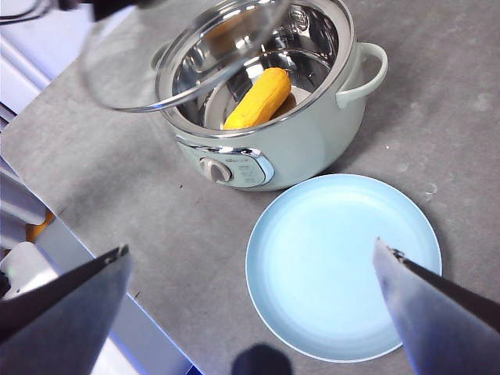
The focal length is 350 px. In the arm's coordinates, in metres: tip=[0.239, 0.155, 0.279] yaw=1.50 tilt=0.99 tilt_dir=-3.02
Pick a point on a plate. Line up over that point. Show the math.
Plate: at (313, 284)
Going straight down, the gripper lands at: (325, 356)
Error right in the picture ≈ -0.006 m
Error up in the picture ≈ 0.073 m
Picture right, in the arm's axes = (cos(yaw), sin(yaw)) = (cos(1.50), sin(1.50)) = (0.071, 0.997)
Picture up, in the arm's axes = (-sin(yaw), cos(yaw)) = (-0.997, 0.071)
Move = error right × picture right + error up × picture up = -0.006 × (0.071, 0.997) + 0.073 × (-0.997, 0.071) = (-0.073, -0.001) m
Target = tip + move = (0.239, 0.155) + (-0.073, -0.001) = (0.166, 0.154) m
Distance to move = √((-0.073)² + (-0.001)²) = 0.073 m
Lined up to begin with (within 0.02 m)? 0.073 ≥ 0.02, so no
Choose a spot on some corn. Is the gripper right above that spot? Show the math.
Corn: at (271, 89)
Going straight down, the gripper lands at: (325, 356)
Error right in the picture ≈ -0.027 m
Error up in the picture ≈ 0.289 m
Picture right, in the arm's axes = (cos(yaw), sin(yaw)) = (cos(1.50), sin(1.50)) = (0.071, 0.997)
Picture up, in the arm's axes = (-sin(yaw), cos(yaw)) = (-0.997, 0.071)
Move = error right × picture right + error up × picture up = -0.027 × (0.071, 0.997) + 0.289 × (-0.997, 0.071) = (-0.290, -0.006) m
Target = tip + move = (0.239, 0.155) + (-0.290, -0.006) = (-0.051, 0.149) m
Distance to move = √((-0.290)² + (-0.006)²) = 0.290 m
Lined up (within 0.02 m)? 0.290 ≥ 0.02, so no
